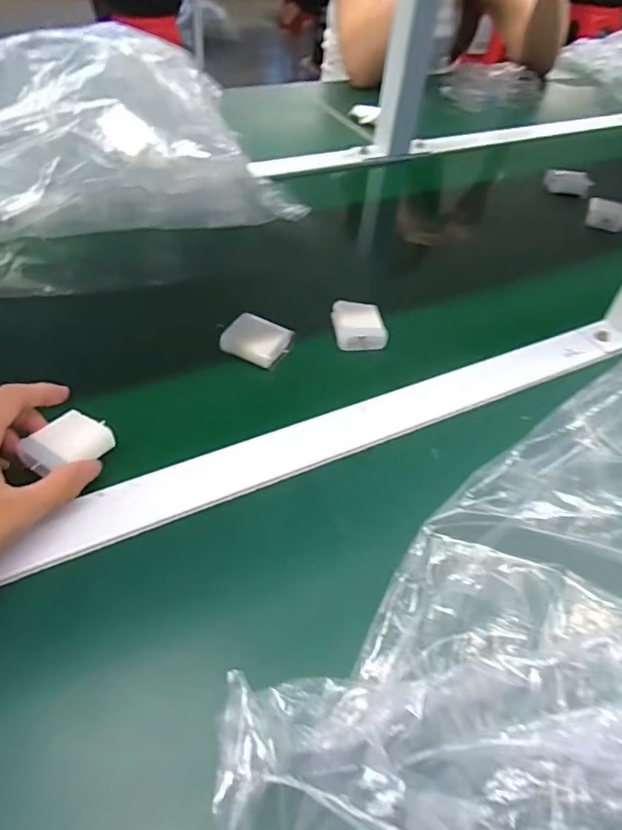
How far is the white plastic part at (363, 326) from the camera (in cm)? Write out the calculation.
Edges: (332, 327), (386, 327)
Real span ≈ 4.9 cm
Apparent span = 386 - 332 = 54 px
Focal length ≈ 560 px
Distance from the camera = focal length · real span / apparent span = 560 · 4.9 / 54 = 50.8 cm
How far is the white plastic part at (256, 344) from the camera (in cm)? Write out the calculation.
Edges: (226, 328), (286, 353)
Real span ≈ 5.7 cm
Apparent span = √((286 - 226)² + (353 - 328)²) = 65 px
Distance from the camera = focal length · real span / apparent span = 560 · 5.7 / 65 = 49.1 cm
